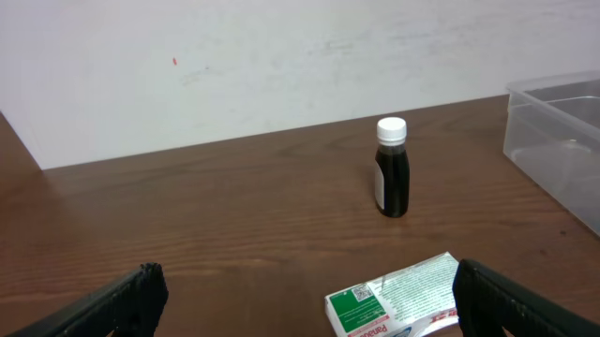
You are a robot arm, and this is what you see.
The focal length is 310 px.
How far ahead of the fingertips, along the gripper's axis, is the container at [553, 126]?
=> 24.4 centimeters
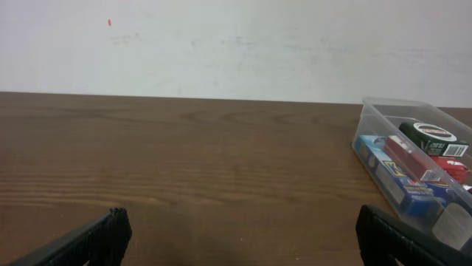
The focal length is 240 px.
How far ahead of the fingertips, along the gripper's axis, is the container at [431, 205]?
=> 15.9 centimeters
